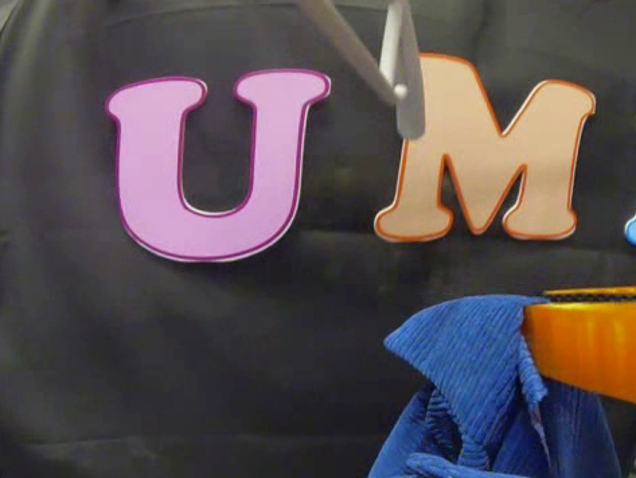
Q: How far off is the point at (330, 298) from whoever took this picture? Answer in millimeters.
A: Depth: 552 mm.
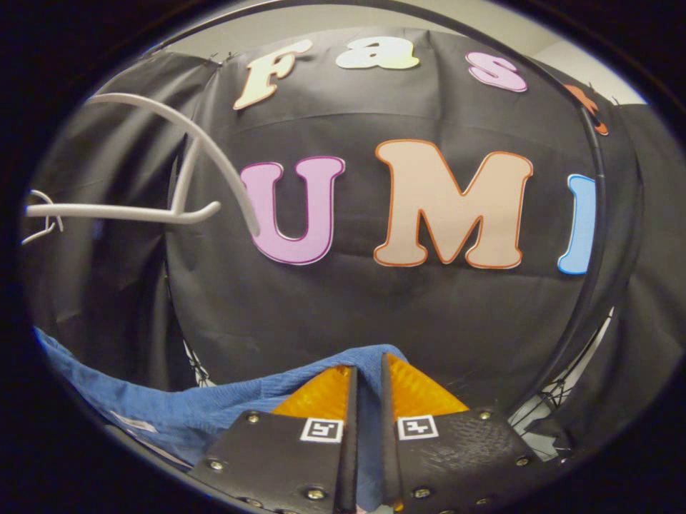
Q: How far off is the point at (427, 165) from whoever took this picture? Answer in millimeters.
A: Depth: 398 mm.
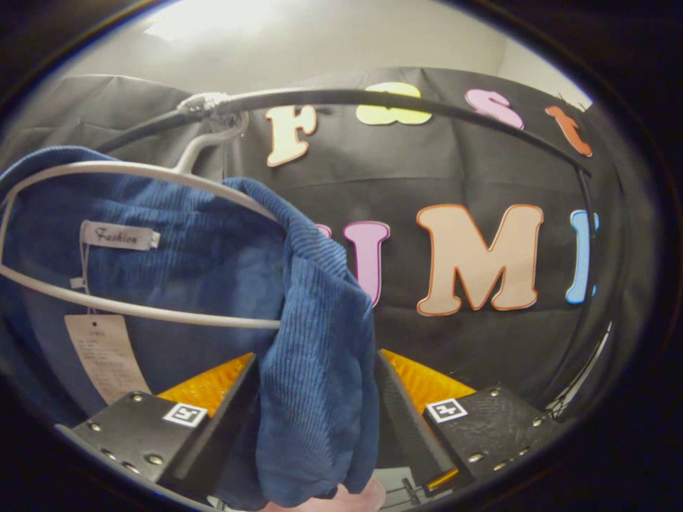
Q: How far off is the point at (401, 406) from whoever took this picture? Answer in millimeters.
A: Depth: 79 mm.
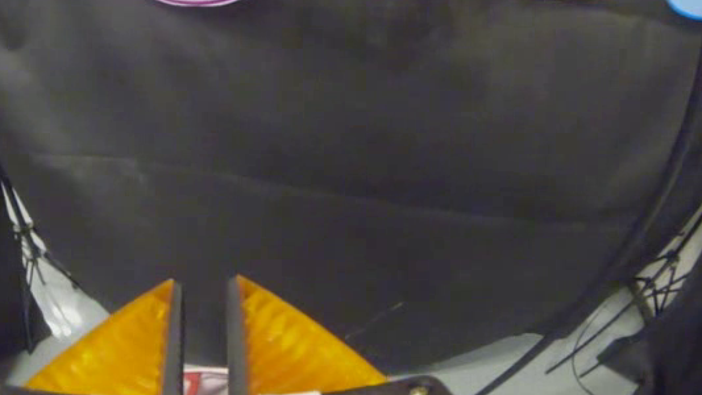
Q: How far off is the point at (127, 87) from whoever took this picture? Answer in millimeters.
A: Depth: 551 mm.
